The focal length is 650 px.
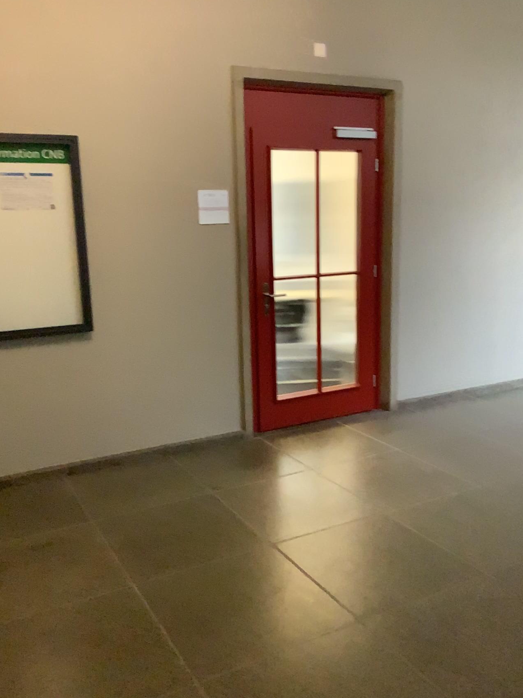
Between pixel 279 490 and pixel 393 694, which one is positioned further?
pixel 279 490

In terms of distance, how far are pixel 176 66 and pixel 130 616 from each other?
3095mm

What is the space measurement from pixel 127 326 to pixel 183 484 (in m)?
1.03

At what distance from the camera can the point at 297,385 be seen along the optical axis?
4916mm

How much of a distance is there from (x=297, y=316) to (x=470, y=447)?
1488mm

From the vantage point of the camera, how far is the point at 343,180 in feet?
15.6

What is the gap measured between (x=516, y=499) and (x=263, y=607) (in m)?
1.66

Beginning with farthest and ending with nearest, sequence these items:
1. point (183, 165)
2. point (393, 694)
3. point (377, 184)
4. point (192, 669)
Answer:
point (377, 184), point (183, 165), point (192, 669), point (393, 694)

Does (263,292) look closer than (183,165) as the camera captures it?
No

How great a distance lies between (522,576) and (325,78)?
3341 mm

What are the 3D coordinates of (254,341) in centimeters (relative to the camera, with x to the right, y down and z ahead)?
(-5, -5, 453)

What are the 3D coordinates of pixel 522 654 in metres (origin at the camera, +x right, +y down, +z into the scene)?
(0.91, 1.06, 2.30)

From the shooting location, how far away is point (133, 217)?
3994 mm

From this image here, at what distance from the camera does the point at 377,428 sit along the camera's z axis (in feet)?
15.6

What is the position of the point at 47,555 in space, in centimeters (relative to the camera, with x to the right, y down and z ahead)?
(-99, 95, 303)

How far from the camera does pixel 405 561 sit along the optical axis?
2.92m

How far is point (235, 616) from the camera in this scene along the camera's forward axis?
255 cm

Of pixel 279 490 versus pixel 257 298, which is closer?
pixel 279 490

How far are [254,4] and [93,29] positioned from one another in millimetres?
1083

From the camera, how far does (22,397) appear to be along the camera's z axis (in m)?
3.83

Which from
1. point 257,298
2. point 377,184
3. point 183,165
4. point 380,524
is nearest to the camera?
point 380,524

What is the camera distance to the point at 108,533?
3234 mm

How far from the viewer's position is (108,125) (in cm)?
383
